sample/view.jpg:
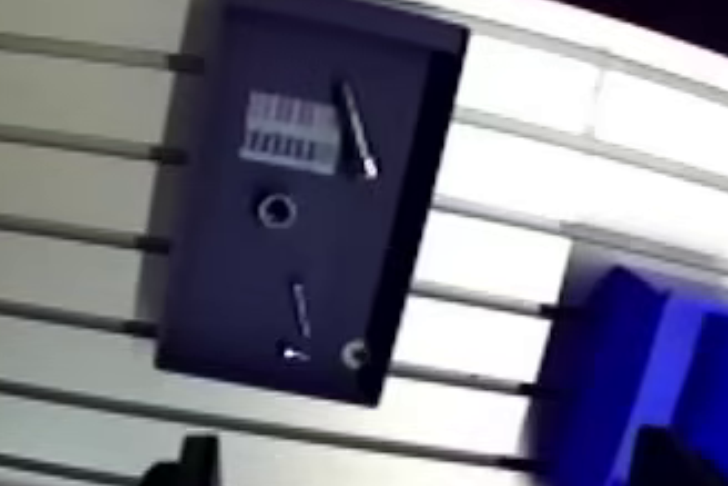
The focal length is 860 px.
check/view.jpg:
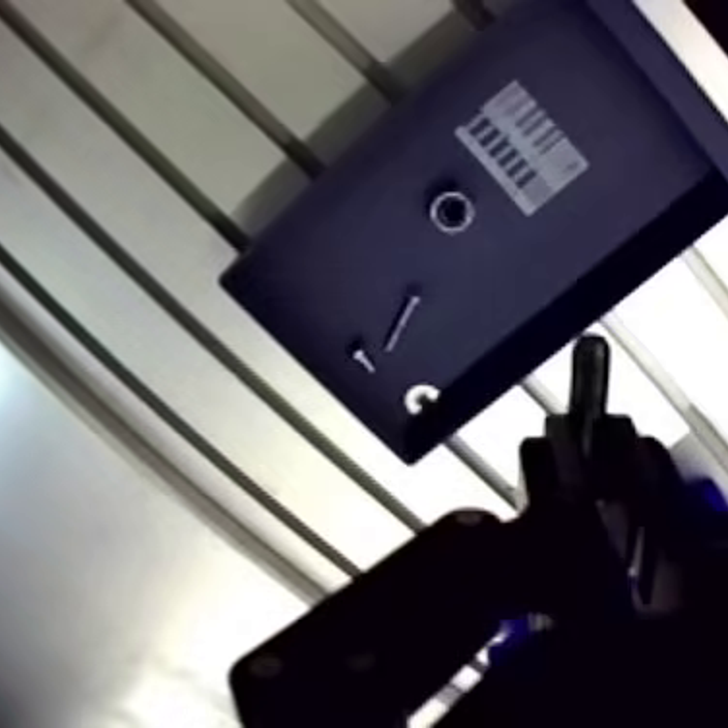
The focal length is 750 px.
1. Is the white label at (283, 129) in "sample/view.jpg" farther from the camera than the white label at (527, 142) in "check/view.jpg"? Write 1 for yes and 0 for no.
1
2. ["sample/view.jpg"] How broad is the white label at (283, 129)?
36 mm
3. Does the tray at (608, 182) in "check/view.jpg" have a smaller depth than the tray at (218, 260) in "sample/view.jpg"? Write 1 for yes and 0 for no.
1
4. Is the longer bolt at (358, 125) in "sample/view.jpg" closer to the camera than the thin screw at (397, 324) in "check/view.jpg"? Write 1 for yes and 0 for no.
0
